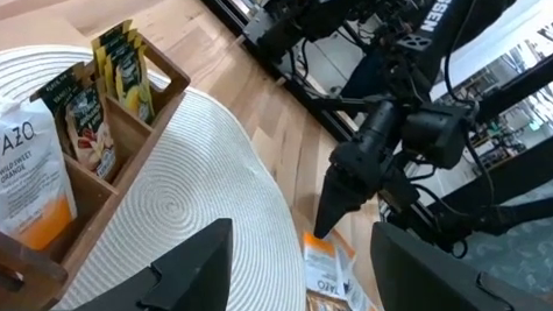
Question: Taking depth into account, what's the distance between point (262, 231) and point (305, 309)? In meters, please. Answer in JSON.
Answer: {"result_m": 0.098}

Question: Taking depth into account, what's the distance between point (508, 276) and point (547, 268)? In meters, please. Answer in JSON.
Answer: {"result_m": 0.219}

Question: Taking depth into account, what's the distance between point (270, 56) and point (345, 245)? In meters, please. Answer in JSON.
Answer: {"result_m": 0.385}

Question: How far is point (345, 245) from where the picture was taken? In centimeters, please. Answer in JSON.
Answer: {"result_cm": 54.7}

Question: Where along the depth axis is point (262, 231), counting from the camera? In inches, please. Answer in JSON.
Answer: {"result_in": 17.0}

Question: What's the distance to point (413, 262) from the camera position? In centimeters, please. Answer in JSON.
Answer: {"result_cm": 8.1}

